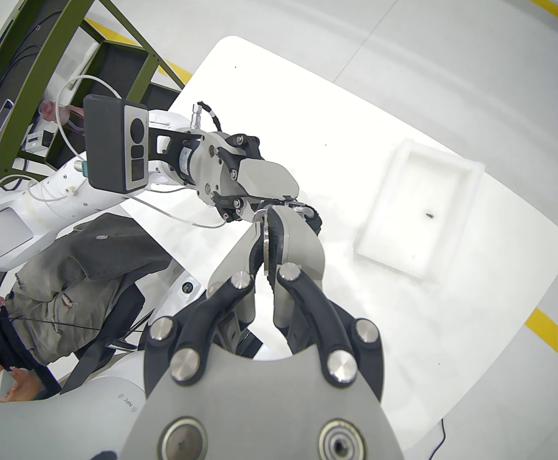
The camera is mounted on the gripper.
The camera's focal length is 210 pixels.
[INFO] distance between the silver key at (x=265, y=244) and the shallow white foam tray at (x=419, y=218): 0.44 m
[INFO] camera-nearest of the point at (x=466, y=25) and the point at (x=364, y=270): the point at (x=364, y=270)
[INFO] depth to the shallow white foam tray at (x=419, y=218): 0.42 m
